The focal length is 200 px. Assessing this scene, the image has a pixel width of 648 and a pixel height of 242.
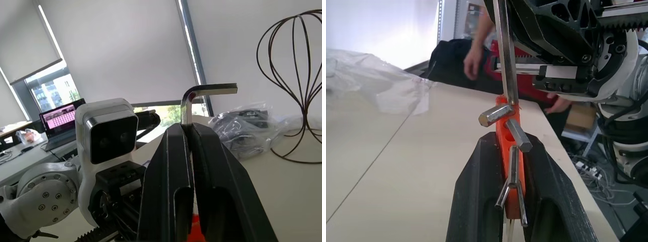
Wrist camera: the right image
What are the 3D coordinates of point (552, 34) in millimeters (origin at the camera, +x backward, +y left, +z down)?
(-81, -27, -36)

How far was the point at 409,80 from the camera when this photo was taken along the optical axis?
0.592 m

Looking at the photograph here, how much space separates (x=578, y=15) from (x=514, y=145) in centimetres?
6.4

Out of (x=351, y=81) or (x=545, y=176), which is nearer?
(x=545, y=176)

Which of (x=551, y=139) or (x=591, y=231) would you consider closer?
(x=591, y=231)

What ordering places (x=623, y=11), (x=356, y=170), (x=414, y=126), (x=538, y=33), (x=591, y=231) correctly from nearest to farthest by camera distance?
(x=591, y=231) → (x=538, y=33) → (x=623, y=11) → (x=356, y=170) → (x=414, y=126)

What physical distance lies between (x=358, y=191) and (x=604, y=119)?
0.328m

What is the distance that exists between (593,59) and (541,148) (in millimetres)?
60

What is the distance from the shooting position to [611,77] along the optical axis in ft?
0.387

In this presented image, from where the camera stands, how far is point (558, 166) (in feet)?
0.227

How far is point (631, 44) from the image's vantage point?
4.41 inches

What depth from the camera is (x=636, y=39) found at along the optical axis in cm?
11.2

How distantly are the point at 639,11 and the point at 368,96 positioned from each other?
1.657 ft

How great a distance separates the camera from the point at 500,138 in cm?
7.5

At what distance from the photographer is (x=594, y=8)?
9.9 centimetres

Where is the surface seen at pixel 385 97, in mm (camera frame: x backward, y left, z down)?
(-478, 246, -59)

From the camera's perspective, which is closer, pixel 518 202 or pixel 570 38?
pixel 518 202

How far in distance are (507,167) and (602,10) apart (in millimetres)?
99

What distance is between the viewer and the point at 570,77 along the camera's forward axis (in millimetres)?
107

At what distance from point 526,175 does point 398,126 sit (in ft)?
1.276

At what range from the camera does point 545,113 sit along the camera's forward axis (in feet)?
2.366

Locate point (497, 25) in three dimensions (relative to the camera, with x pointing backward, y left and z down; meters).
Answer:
(-0.065, -0.003, -0.032)

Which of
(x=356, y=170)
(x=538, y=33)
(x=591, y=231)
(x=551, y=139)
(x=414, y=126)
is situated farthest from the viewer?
(x=551, y=139)
